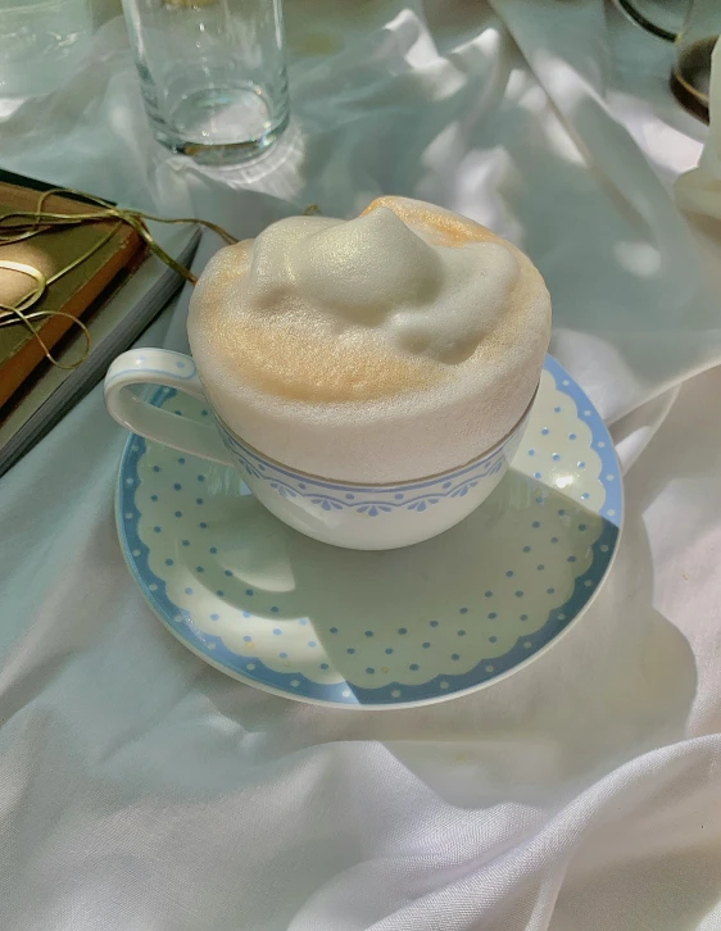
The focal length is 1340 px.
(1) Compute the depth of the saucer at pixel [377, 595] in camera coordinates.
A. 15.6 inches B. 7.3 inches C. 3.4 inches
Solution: A.
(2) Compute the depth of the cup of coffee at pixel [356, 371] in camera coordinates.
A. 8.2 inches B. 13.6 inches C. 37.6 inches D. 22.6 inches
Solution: B.
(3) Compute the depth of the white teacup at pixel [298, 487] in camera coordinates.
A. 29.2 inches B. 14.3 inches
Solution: B.
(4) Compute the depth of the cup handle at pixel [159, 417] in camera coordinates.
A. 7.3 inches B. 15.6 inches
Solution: B.
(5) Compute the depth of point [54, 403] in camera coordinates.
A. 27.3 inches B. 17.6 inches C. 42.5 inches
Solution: B.
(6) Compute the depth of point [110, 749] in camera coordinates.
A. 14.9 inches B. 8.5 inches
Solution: A.
